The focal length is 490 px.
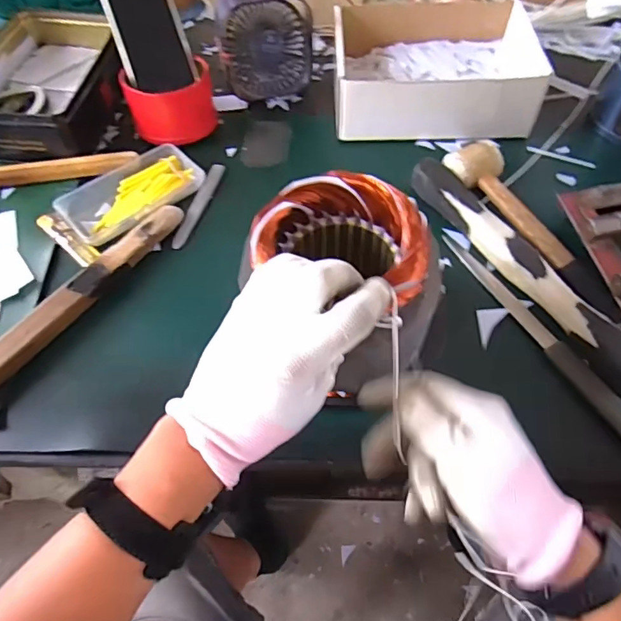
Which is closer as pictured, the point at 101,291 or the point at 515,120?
the point at 101,291

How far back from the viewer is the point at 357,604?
99.6cm

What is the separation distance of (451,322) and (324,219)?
0.580 ft

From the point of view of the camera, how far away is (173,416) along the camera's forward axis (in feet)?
1.010

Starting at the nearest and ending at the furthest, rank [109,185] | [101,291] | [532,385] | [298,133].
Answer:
[532,385]
[101,291]
[109,185]
[298,133]

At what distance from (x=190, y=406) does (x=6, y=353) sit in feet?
0.833

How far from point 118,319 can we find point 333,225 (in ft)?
0.821

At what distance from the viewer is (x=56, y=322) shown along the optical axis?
48.1 centimetres

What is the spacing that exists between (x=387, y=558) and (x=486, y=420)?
2.902 ft

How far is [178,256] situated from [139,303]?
2.77 inches

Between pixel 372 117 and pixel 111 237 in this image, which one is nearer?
pixel 111 237

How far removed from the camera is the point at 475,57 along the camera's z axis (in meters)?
0.688

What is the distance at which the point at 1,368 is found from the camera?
1.481 ft

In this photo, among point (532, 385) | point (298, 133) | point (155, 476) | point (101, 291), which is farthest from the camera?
point (298, 133)

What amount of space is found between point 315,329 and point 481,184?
0.374 metres

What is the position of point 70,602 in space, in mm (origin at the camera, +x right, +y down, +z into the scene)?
(-124, 151, 247)

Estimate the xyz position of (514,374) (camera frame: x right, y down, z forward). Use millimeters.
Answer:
(191, 61, 455)

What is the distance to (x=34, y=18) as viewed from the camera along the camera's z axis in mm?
715

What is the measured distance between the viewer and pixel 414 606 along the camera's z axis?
3.252ft

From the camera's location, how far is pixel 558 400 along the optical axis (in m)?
0.446

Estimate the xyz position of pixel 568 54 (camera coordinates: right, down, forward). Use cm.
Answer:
(38.0, -37.3, 74.8)

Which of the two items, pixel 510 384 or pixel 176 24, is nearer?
pixel 510 384

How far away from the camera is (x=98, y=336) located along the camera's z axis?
49.4 centimetres
